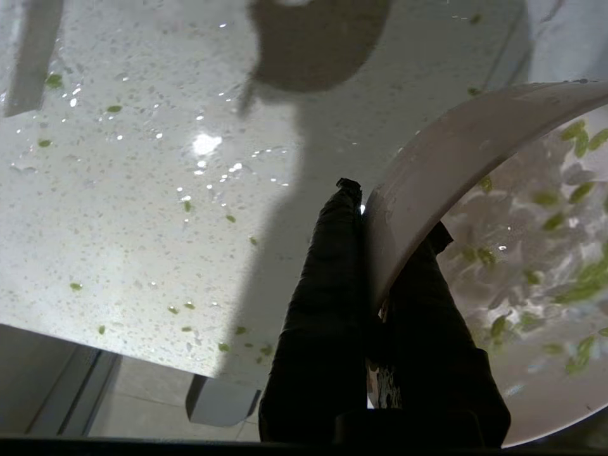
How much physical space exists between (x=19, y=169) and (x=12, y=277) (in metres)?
0.082

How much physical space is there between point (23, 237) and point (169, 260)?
98 millimetres

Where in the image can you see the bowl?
(579, 253)

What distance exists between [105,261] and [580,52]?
391mm

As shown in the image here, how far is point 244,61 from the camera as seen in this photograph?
0.905 ft

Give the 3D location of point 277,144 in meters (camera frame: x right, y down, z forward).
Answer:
(-0.018, -0.060, 0.301)

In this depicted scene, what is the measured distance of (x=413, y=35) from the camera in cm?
28.5

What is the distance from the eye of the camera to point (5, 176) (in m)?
0.280

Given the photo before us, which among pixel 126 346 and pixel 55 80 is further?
pixel 126 346

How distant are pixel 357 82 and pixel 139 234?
0.633 ft

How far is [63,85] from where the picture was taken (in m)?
0.265

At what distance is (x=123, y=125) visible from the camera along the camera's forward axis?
0.279 m

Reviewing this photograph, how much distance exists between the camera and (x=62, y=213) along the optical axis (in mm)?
296

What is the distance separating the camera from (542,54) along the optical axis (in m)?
0.301

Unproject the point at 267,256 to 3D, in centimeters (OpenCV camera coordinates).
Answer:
(-2.8, 2.3, 33.5)

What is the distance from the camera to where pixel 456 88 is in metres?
0.304
